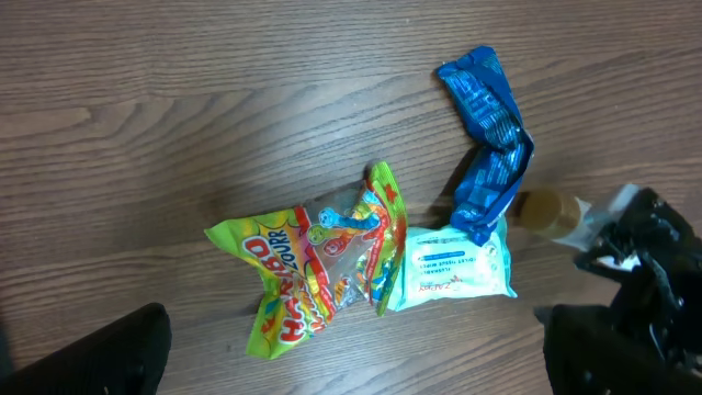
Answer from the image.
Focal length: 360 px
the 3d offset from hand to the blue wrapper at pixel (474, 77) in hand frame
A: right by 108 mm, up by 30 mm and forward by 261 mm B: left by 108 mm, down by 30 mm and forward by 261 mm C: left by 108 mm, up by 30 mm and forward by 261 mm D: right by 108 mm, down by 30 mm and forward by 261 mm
A
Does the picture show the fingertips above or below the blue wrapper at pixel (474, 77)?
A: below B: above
A
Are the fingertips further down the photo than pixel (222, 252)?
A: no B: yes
B
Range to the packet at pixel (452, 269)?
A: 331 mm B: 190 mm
A
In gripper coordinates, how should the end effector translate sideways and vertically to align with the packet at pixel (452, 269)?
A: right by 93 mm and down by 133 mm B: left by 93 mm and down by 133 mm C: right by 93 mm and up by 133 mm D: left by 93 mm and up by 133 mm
A
